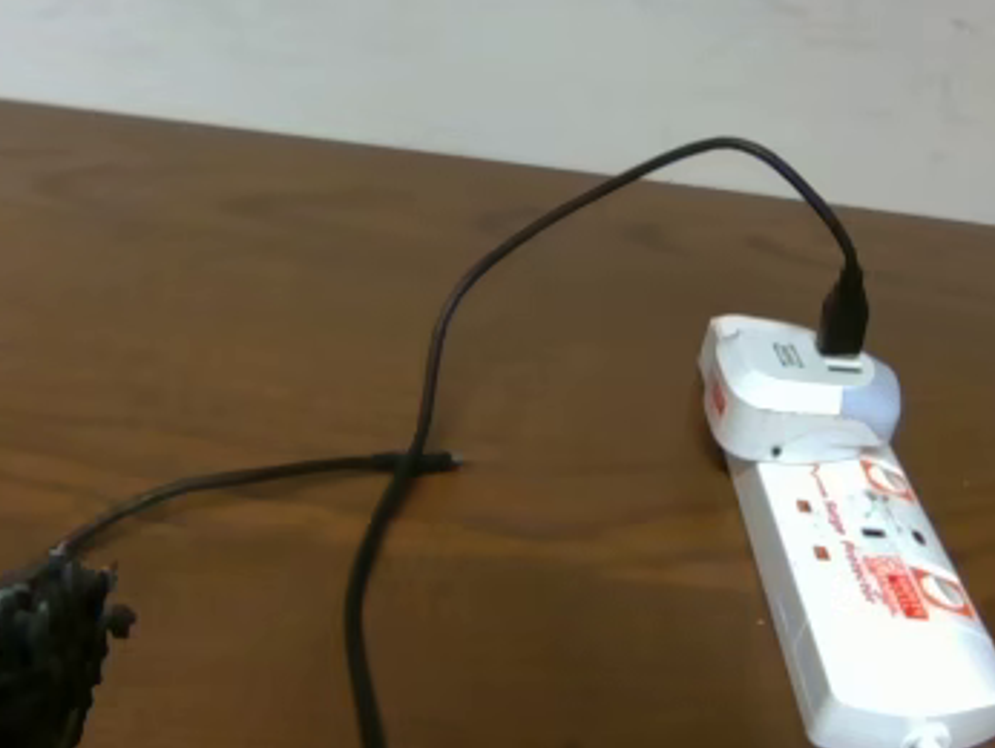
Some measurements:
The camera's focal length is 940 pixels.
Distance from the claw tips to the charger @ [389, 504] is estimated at 24 centimetres.
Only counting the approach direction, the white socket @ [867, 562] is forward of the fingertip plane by 17 centimetres.
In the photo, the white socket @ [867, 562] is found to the right of the gripper.
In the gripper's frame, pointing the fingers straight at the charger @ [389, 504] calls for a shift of 6 centimetres to the left and 13 centimetres down.
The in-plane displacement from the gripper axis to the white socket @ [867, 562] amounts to 10 centimetres to the right and 13 centimetres down.
